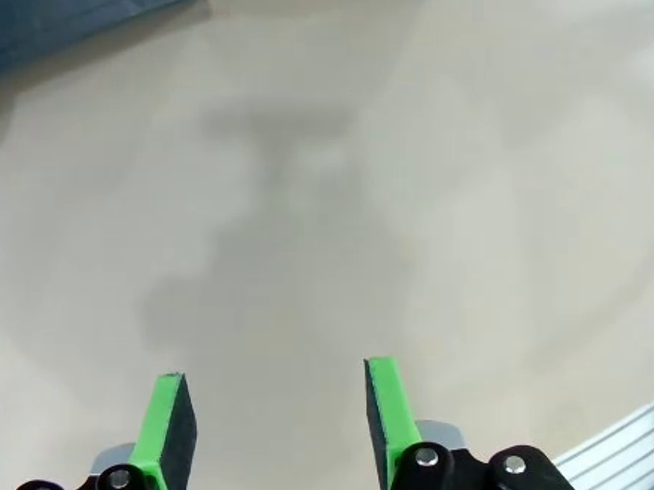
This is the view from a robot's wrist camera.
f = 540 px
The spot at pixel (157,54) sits 28.3 centimetres from the camera.
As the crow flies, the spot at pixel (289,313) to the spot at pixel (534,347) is 16.2 centimetres.
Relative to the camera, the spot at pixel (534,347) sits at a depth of 33.4 centimetres.
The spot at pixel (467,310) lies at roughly 32.5 centimetres from the camera.
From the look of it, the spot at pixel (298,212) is 30.5 centimetres from the camera.
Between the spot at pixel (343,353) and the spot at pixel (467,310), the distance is 8.0 centimetres.
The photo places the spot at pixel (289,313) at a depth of 31.2 centimetres.
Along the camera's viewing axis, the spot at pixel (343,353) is 31.9 centimetres out.
